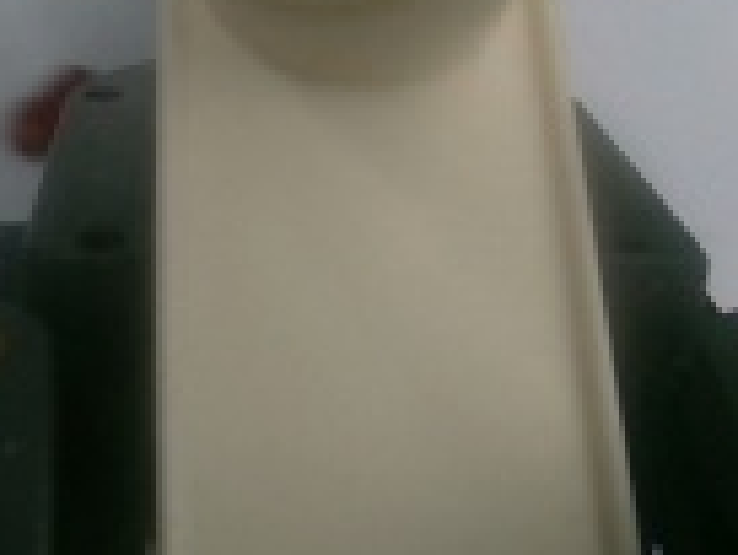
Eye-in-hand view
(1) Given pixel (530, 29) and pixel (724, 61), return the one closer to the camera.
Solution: pixel (530, 29)
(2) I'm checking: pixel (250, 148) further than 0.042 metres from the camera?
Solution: yep
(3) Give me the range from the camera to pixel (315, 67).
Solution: about 0.088 metres
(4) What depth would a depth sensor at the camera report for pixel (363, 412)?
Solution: about 0.076 metres
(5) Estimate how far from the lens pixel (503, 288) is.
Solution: about 0.081 metres
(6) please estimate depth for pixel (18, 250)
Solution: about 0.084 metres
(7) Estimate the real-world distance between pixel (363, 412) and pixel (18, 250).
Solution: about 0.028 metres
